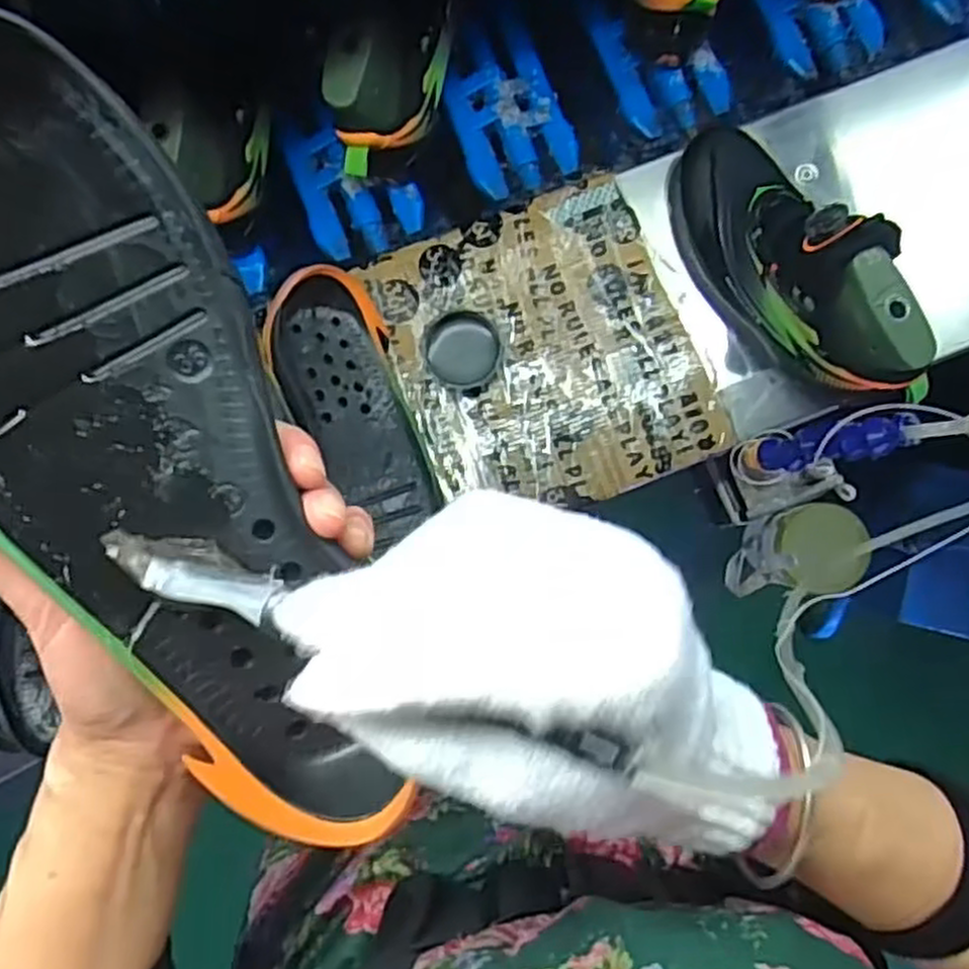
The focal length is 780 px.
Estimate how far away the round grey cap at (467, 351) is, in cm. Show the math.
Edge pixels: (464, 310), (464, 392)
True size ≈ 6.4 cm
Size in pixels = 392 - 310 = 82 px
Distance from the camera = focal length · true size / size in pixels = 780 · 6.4 / 82 = 60.9 cm
